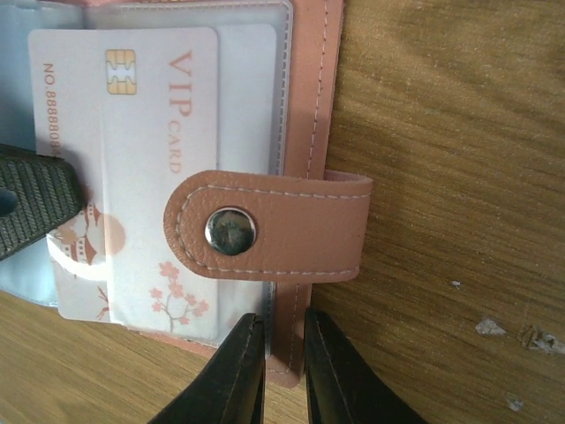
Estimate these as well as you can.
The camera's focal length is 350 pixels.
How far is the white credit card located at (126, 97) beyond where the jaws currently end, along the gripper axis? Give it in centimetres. About 2.4cm.
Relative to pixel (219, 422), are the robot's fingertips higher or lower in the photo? Higher.
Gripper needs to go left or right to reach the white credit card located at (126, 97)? Left.
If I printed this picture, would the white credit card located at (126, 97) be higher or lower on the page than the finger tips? Higher.
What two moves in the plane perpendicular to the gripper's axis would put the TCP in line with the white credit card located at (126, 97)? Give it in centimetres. 4.2cm to the left / 5.9cm up.
